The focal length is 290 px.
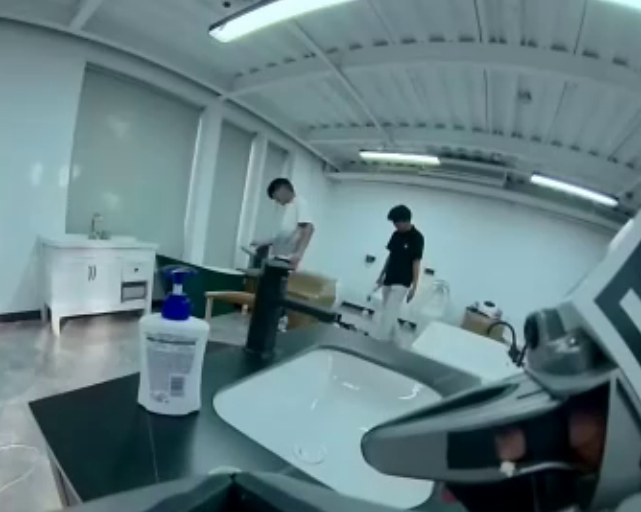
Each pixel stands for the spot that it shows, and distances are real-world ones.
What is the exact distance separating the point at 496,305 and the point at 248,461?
499.5 cm

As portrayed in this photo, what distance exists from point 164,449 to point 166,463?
1.9cm

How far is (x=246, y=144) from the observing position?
404.0 centimetres

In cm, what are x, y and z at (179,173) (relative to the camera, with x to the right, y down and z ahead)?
(-153.9, -102.0, 311.0)

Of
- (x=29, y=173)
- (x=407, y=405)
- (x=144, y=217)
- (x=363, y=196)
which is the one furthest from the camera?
(x=363, y=196)

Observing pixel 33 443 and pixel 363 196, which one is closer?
pixel 33 443

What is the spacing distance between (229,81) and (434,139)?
2550 millimetres

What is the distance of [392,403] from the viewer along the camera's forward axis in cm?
55.3

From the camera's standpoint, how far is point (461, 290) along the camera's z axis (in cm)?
466.6

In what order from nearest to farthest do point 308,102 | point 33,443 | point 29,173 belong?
1. point 33,443
2. point 29,173
3. point 308,102

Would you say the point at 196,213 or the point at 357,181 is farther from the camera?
the point at 357,181

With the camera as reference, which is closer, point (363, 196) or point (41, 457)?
point (41, 457)

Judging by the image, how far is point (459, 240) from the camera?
15.621 ft

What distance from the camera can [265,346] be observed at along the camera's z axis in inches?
19.37

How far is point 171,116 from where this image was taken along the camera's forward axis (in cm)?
293.4

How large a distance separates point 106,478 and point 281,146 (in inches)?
187.67

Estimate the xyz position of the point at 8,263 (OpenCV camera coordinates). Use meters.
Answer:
(-2.435, -0.120, 1.496)

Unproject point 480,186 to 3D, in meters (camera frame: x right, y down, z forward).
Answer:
(2.388, -1.082, 4.443)

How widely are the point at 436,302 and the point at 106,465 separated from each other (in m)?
5.10

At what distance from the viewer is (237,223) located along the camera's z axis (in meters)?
4.08

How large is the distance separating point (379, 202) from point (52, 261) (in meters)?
4.84

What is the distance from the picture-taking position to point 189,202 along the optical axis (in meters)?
3.29

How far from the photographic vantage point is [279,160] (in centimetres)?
466.8
